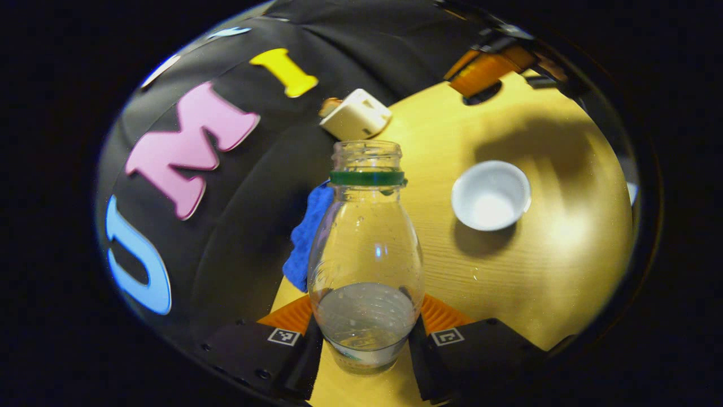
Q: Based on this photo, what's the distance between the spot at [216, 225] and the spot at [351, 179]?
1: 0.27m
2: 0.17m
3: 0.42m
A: 3: 0.42m
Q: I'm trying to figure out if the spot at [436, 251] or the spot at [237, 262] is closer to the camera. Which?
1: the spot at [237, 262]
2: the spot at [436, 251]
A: 2: the spot at [436, 251]
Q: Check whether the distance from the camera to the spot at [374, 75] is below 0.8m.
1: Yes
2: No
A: 1: Yes
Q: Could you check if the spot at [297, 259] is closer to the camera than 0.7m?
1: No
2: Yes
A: 2: Yes
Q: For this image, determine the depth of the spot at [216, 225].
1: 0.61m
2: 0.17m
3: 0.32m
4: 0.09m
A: 3: 0.32m
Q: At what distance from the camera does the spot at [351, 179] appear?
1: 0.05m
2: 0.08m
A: 2: 0.08m
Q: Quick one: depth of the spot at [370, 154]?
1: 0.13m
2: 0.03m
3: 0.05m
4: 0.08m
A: 4: 0.08m
